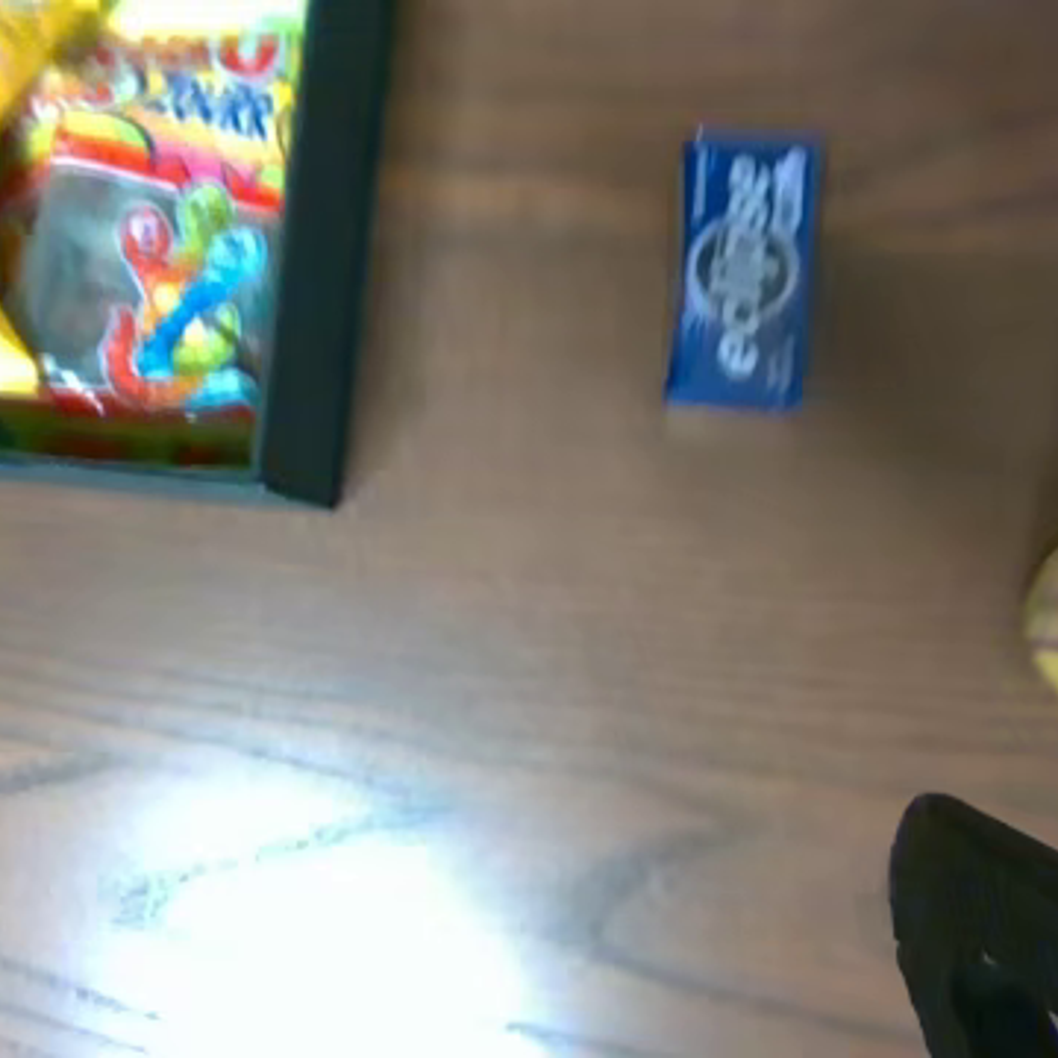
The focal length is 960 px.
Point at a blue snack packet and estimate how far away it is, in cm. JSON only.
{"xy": [750, 177], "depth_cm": 27.2}
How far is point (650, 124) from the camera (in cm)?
29.9
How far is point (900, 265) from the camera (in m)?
0.29
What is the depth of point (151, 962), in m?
0.30
